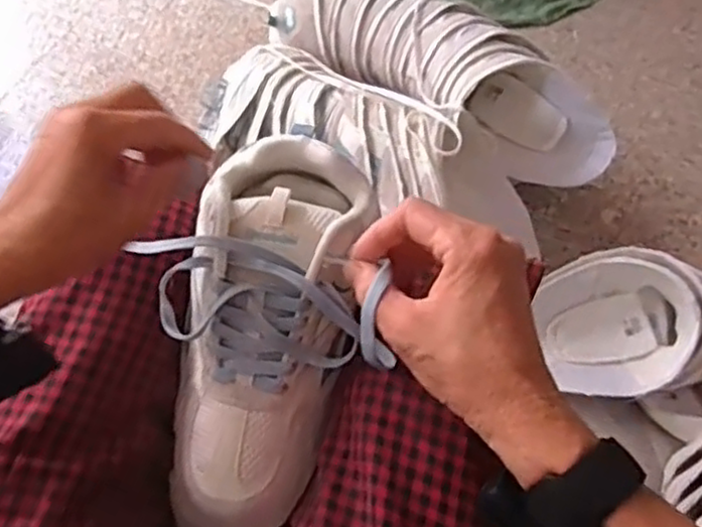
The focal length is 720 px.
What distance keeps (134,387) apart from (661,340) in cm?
69.1

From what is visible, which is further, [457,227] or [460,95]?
[460,95]

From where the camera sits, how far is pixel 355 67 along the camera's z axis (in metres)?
0.99

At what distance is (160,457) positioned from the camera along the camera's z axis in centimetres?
45.1

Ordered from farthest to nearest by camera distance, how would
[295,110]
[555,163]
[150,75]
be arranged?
[150,75] > [555,163] > [295,110]

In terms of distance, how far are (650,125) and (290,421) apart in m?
1.05

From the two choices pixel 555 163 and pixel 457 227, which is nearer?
pixel 457 227

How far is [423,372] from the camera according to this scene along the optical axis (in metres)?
0.36

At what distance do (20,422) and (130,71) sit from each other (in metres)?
0.99

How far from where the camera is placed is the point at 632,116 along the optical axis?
1273 mm

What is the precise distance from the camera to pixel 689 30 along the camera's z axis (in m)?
1.46

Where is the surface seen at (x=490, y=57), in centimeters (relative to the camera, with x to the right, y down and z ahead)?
(17.8, -26.5, 91.8)

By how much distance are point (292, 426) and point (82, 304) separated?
148mm

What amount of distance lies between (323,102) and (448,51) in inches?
7.72

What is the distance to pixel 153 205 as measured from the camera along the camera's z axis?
0.39 meters

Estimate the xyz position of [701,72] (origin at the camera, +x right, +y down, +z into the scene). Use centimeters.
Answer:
(65.9, -36.4, 137.1)

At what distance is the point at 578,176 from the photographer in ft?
3.26

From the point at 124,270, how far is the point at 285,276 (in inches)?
4.24

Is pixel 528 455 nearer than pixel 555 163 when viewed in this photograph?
Yes

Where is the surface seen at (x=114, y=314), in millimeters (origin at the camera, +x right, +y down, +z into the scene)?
(-146, 31, 436)

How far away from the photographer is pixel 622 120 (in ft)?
4.14

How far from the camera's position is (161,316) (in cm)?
44.1

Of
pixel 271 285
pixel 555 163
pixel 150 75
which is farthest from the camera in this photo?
pixel 150 75
